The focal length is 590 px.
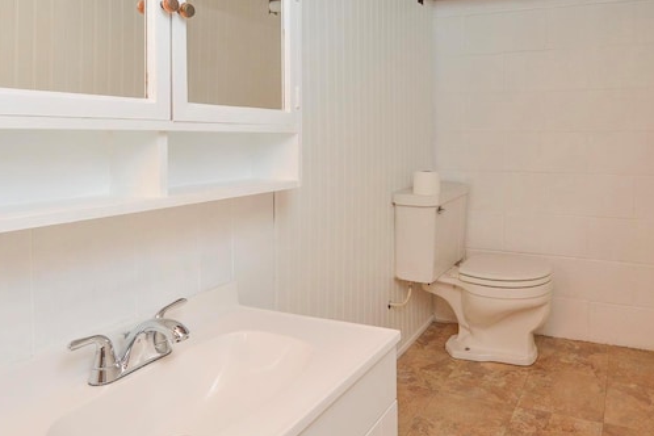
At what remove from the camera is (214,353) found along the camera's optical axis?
145 centimetres

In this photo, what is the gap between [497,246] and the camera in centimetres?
345

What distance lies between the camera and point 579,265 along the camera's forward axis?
3.26m

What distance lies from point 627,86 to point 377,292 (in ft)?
5.63

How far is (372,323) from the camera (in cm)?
273

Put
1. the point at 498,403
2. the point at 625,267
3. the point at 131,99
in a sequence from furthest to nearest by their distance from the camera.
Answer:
the point at 625,267 > the point at 498,403 > the point at 131,99

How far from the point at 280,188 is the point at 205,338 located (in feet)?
1.48

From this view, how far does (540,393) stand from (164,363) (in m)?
1.89

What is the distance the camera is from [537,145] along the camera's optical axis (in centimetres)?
328

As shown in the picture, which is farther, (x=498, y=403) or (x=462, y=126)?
(x=462, y=126)

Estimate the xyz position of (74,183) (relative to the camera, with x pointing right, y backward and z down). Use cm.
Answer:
(-53, -125, -7)

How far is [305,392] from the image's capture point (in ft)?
3.74

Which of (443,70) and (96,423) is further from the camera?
(443,70)

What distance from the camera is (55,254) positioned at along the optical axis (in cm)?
123

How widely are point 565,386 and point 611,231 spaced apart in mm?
955

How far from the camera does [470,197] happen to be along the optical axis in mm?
3480

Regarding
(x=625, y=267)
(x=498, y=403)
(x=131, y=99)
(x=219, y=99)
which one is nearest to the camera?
(x=131, y=99)

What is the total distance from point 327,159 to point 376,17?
81 centimetres

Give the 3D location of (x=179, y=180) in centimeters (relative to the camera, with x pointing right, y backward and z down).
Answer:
(-38, -154, -10)

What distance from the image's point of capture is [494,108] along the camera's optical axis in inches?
133

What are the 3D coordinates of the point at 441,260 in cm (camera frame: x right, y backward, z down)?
(60, -305, 22)

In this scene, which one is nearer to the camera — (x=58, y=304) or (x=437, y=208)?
(x=58, y=304)

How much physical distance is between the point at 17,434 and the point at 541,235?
290 cm
